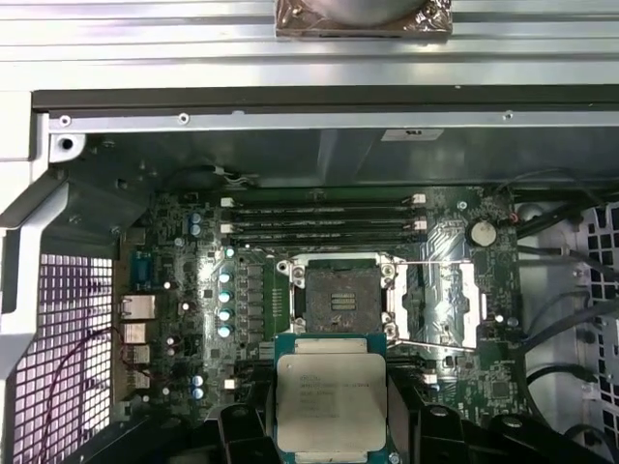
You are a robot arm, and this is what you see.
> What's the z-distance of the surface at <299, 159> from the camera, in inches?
The surface at <299, 159> sits about 9.4 inches away.
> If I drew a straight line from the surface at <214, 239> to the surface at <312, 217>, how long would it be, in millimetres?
81 millimetres
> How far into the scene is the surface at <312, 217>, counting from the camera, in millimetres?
307 millimetres, roughly.
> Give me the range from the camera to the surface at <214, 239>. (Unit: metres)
Maybe 0.307 metres.
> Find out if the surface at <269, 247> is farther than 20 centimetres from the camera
yes
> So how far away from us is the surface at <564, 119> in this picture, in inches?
Around 6.5 inches.
